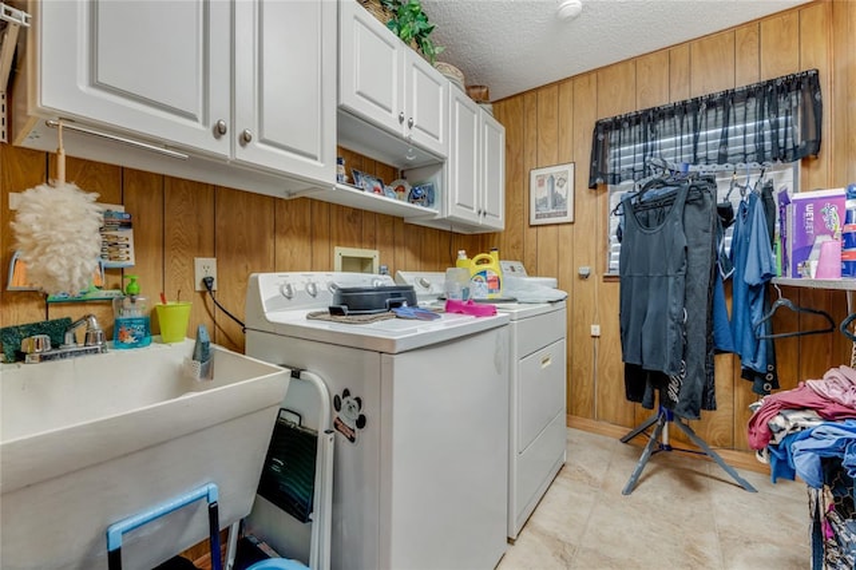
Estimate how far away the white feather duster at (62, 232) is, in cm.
78.6
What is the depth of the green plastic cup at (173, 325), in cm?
122.4
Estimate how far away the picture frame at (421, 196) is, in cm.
217.8
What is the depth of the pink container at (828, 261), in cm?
158.3
